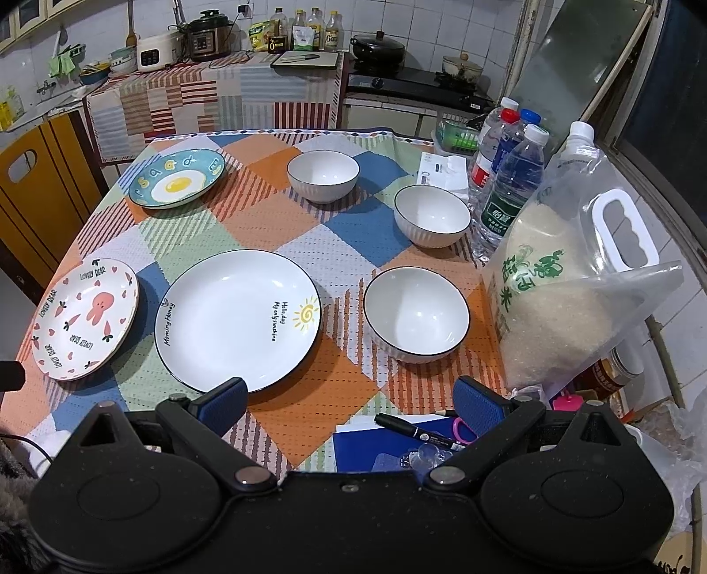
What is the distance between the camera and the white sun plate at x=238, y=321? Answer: Maybe 0.39 m.
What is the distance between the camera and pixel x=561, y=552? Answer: Maybe 0.03 m.
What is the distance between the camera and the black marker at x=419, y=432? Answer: Maybe 0.32 m.
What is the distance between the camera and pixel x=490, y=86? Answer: Maybe 1.38 m.
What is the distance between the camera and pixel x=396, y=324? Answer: Maybe 0.41 m.
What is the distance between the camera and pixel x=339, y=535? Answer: Maybe 0.04 m.
